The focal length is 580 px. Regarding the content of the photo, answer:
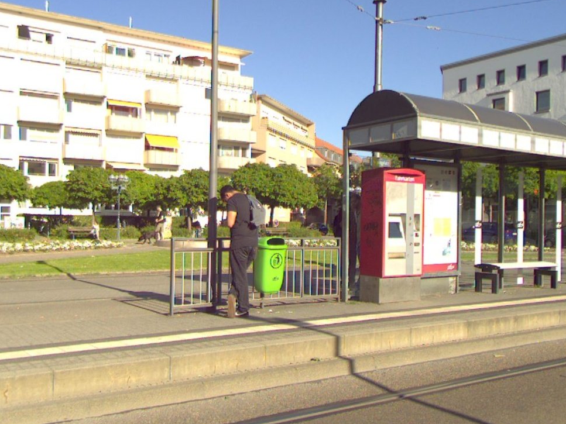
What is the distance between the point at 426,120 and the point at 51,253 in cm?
1385

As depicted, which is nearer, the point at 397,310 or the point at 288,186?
the point at 397,310

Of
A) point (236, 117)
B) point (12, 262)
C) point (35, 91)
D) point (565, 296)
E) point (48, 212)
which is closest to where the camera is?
point (565, 296)

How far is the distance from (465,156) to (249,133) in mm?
49731

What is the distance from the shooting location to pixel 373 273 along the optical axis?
866 cm

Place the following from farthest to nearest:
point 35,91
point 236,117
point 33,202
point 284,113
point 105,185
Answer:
point 284,113, point 236,117, point 35,91, point 33,202, point 105,185

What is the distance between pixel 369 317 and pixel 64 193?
3340cm

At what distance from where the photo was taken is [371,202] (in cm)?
877

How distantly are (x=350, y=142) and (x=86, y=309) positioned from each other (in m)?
4.44

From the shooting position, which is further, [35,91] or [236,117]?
[236,117]

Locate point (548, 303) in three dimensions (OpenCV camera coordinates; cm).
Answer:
(363, 122, 852)

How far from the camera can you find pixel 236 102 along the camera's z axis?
5837 cm

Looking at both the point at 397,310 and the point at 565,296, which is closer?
the point at 397,310

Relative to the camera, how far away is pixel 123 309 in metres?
7.36

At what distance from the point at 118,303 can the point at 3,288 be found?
138 inches

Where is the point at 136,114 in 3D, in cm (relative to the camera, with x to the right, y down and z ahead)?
(-1412, -902, 5396)

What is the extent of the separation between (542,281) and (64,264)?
11087mm

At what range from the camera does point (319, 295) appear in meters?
9.00

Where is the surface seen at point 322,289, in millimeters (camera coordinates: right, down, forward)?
(630, 1264, 9900)

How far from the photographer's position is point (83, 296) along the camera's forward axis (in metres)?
8.58

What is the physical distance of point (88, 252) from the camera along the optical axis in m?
18.5

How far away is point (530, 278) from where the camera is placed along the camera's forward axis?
11.8 m

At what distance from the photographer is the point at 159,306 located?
24.8ft
